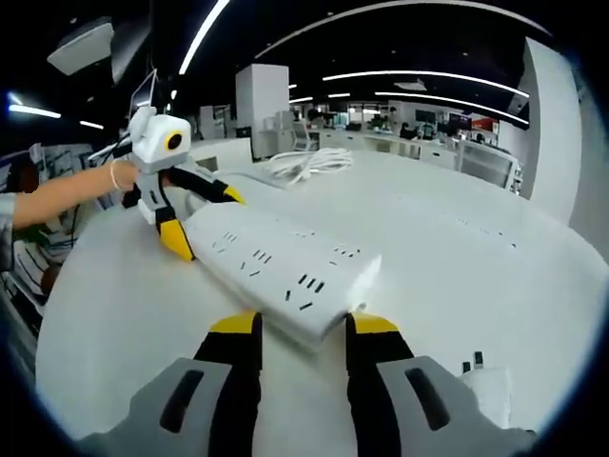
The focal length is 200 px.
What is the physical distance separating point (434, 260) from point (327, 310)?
0.153 metres

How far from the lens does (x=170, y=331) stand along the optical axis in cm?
11.9

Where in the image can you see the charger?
[485, 386]

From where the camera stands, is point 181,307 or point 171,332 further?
point 181,307

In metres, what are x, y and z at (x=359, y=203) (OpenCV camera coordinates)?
(0.094, -0.043, 0.325)

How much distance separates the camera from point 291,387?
93 mm

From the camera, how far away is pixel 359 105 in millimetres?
4906

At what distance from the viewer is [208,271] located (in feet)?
0.606

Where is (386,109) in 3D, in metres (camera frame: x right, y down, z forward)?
(2.379, -3.386, 4.615)

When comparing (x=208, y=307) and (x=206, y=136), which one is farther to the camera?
(x=206, y=136)

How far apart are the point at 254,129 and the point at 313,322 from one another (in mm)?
5004

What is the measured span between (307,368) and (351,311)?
4.7 cm

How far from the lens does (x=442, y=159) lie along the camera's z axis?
1663mm

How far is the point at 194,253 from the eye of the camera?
0.192 m

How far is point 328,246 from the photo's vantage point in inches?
6.22

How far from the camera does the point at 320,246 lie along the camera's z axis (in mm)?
158

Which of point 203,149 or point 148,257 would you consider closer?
point 148,257

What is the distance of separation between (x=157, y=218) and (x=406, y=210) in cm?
35.2
